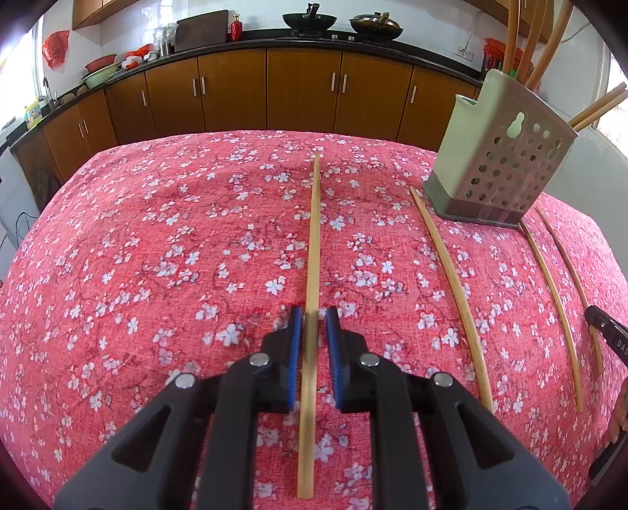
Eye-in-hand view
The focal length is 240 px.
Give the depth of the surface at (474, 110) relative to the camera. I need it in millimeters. About 125 millimeters from the camera.
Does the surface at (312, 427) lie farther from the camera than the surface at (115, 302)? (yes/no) No.
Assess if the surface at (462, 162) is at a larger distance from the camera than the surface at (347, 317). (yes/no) Yes.
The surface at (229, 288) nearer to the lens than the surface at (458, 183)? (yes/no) Yes.
